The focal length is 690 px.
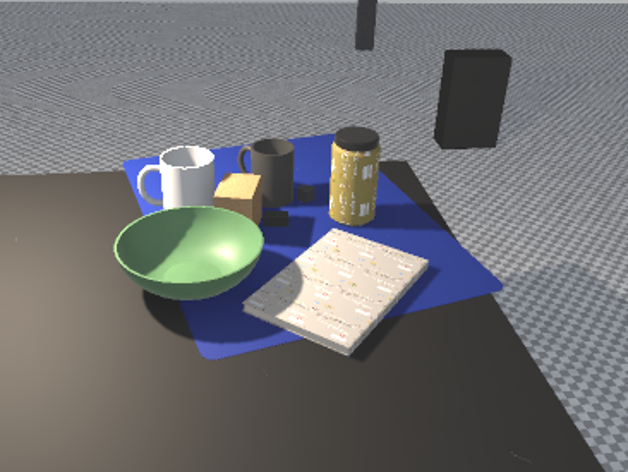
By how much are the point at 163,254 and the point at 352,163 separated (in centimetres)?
30.8

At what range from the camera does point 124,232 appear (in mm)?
942

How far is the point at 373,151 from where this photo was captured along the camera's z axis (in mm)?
1036

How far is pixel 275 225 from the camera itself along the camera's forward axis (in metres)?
1.085

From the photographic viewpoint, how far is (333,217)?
3.600 feet

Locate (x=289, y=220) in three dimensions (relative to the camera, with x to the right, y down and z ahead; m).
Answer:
(-0.040, -0.025, 1.104)

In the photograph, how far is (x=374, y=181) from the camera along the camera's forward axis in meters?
1.065

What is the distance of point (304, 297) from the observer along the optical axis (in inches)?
35.57

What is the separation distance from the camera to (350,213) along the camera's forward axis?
107.7cm

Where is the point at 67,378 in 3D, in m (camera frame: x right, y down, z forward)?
(-0.279, 0.162, 0.782)

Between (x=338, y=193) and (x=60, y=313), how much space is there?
43.9cm

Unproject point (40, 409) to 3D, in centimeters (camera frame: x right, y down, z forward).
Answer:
(-29.4, 18.6, 74.0)

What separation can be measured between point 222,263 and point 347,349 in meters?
0.252

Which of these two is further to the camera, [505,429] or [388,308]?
[388,308]

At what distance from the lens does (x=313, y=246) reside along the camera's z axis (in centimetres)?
101.4

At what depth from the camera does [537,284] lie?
212.7 centimetres

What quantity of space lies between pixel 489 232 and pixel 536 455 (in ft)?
5.732

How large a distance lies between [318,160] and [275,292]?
45.1 cm

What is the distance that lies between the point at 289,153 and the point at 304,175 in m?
0.146
